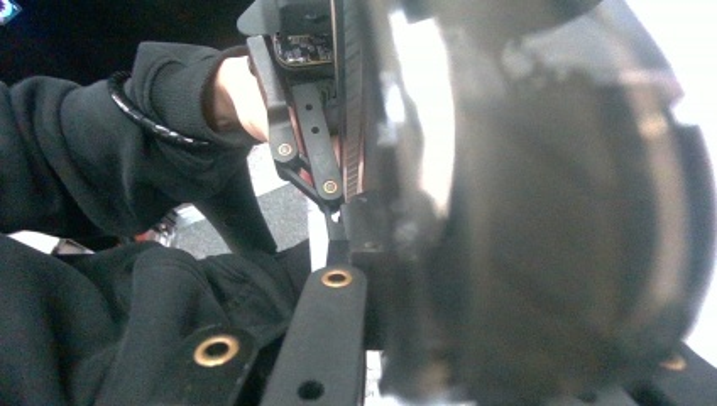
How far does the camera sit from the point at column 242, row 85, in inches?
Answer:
8.6 inches.
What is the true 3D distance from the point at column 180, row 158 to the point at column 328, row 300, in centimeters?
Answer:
25.5 centimeters.
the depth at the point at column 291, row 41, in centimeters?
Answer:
14.6 centimeters.
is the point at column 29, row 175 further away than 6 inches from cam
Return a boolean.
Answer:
True
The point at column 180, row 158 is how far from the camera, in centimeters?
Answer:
28.2 centimeters.
